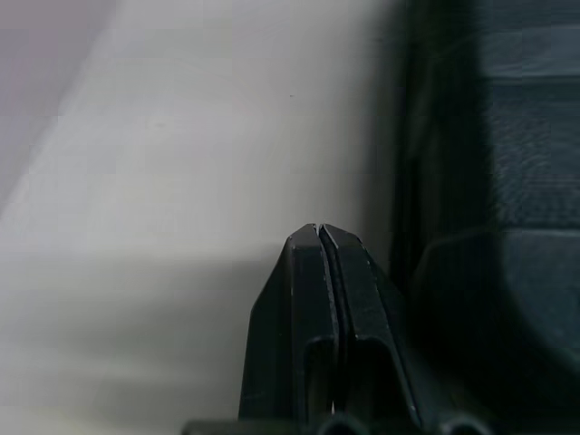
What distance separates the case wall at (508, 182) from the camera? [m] approx. 0.056 m
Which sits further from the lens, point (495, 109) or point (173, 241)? point (173, 241)
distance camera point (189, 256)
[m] approx. 0.114 m
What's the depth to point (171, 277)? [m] approx. 0.110 m
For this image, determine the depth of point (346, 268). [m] approx. 0.068 m
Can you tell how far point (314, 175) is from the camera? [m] approx. 0.120 m
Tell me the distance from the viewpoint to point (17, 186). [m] approx. 0.155 m
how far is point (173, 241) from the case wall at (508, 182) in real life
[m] approx. 0.097 m
